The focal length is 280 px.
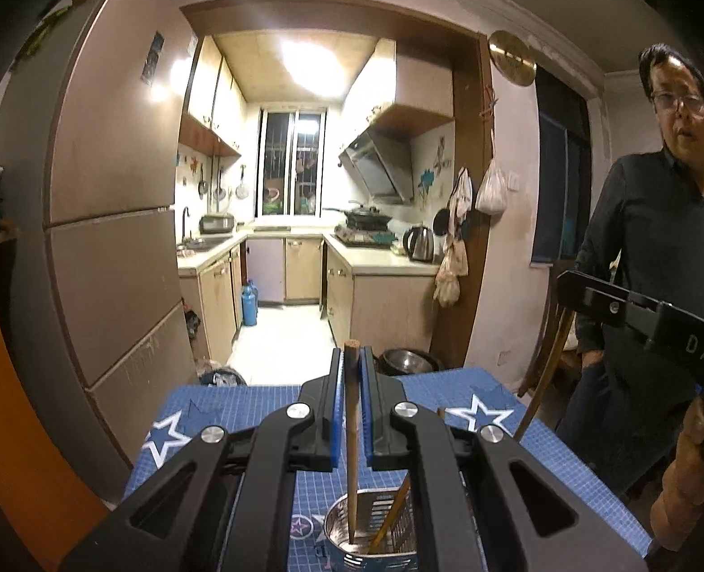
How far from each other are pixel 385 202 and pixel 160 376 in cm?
221.1

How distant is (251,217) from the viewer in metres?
2.975

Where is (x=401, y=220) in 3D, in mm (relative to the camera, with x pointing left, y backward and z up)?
(-396, -2163, 528)

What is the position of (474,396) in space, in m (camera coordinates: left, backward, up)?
(-0.275, -0.542, -0.247)

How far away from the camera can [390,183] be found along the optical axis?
204.6 centimetres

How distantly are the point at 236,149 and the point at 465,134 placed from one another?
2190mm

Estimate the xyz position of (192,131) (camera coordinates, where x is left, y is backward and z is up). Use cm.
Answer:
(113.8, -149.8, 110.8)

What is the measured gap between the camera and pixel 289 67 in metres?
1.793

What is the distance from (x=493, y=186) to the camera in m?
1.062

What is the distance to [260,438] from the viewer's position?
0.065m

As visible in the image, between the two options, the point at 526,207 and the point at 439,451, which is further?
the point at 526,207

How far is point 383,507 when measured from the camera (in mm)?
212

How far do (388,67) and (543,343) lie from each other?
1.911 meters

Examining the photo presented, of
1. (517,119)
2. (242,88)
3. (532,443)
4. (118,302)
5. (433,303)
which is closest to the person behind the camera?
(532,443)

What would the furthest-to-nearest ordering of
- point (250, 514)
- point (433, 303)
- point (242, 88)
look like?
point (242, 88), point (433, 303), point (250, 514)

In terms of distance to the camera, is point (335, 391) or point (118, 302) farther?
point (118, 302)

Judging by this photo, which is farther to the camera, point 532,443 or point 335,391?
point 532,443

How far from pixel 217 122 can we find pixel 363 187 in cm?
177.5

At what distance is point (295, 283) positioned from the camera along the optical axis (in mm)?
2840

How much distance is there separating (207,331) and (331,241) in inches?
47.94

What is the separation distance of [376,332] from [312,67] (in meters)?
2.218

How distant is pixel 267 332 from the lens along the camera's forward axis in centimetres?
232.5

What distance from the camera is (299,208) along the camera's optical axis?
3.205 m
